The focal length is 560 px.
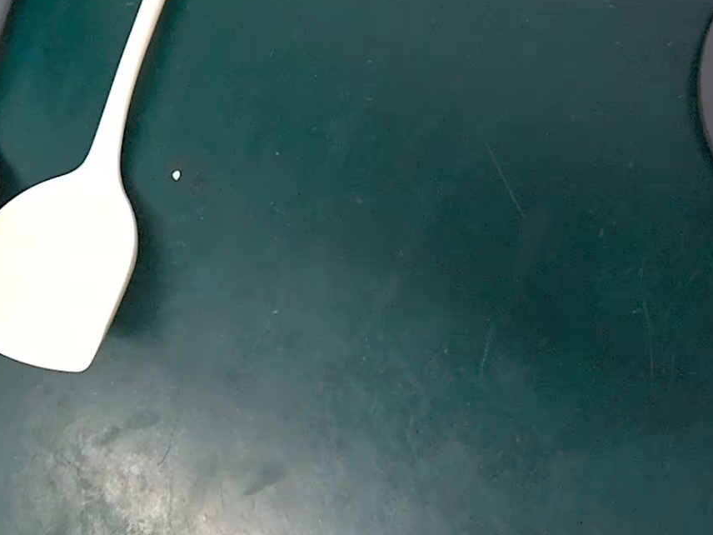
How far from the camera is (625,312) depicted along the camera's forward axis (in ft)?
0.83

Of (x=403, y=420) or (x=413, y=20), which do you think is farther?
(x=413, y=20)

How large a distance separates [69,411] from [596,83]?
0.28 meters

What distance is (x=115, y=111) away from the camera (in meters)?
0.27

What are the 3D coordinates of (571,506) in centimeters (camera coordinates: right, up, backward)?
(8.1, -8.9, -24.4)

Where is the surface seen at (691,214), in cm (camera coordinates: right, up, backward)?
(12.8, 1.9, -25.9)

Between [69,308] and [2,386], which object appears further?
[2,386]

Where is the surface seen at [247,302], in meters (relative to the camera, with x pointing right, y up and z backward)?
(-0.052, -0.015, -0.262)

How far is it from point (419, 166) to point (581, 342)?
9.5cm

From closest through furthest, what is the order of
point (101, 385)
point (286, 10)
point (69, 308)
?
point (69, 308) → point (101, 385) → point (286, 10)

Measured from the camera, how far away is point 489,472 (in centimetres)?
24.7

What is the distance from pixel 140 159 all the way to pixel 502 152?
172mm

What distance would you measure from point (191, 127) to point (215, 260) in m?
0.07

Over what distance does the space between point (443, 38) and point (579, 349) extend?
140 millimetres

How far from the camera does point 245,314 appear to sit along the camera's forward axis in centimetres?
26.1

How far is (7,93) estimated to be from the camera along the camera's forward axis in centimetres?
28.3

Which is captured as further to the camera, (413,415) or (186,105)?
(186,105)

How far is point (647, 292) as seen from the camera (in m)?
0.26

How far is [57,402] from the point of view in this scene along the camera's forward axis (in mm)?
259

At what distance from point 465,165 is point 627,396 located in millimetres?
108

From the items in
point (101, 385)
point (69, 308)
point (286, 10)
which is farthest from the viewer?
point (286, 10)

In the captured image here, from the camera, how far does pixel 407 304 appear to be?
0.26 metres

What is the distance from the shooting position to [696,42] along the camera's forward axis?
26.9cm
